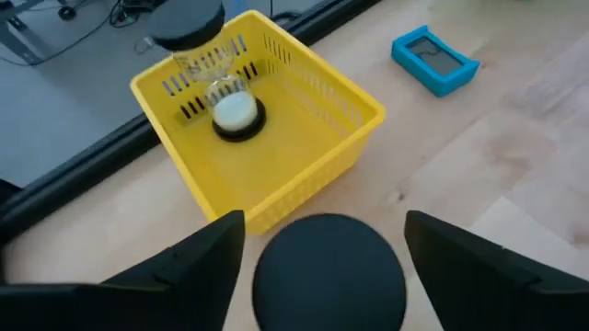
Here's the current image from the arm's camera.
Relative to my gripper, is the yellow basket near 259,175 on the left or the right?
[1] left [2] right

1

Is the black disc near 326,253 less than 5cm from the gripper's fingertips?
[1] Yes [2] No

1

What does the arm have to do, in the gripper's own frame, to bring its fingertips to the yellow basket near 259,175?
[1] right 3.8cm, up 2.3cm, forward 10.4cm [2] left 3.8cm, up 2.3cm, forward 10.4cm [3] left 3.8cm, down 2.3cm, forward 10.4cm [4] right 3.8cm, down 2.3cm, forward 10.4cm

3

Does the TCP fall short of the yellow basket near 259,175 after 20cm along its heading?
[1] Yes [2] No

2

